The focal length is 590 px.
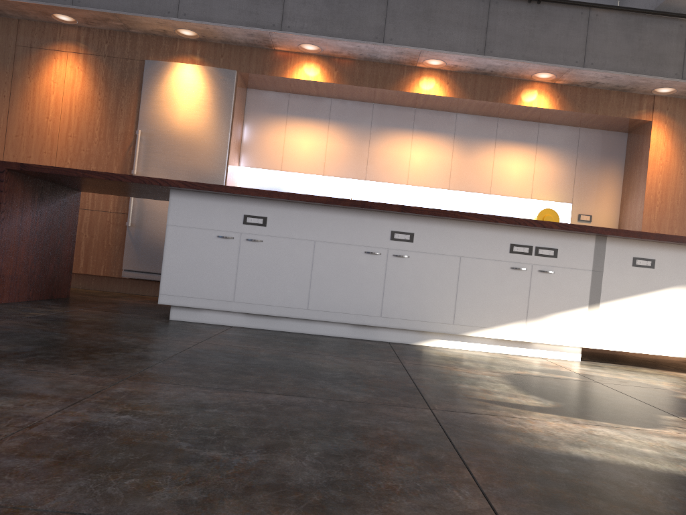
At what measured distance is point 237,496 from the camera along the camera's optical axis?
46.0 inches

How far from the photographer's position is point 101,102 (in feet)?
20.3

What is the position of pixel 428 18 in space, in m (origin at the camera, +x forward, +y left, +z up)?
(5.82, -0.59, 2.47)

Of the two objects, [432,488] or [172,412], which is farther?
[172,412]

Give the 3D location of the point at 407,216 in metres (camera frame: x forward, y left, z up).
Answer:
(4.18, -0.28, 0.38)

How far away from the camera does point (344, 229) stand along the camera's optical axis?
4.17 meters

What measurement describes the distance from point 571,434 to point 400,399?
622mm

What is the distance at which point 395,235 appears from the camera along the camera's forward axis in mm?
4176

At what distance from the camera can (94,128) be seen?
6.17 m

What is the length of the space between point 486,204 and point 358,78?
2.14 metres

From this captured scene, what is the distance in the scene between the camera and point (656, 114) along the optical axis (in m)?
6.40

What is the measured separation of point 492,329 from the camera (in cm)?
421

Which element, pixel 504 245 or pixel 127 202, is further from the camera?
pixel 127 202

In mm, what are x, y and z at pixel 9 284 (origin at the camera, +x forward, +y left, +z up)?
(4150, 2513, -99)

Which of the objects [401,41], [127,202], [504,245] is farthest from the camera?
[127,202]

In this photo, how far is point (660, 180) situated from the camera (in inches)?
252

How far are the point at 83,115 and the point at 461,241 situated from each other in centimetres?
436

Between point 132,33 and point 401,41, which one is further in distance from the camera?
point 132,33

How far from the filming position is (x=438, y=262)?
13.7 feet

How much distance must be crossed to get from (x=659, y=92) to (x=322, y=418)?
600cm

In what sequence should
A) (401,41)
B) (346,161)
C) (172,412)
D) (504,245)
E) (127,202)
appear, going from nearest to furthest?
(172,412) → (504,245) → (401,41) → (127,202) → (346,161)

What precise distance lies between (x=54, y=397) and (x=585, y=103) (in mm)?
6065

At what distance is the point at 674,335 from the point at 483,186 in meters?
3.12
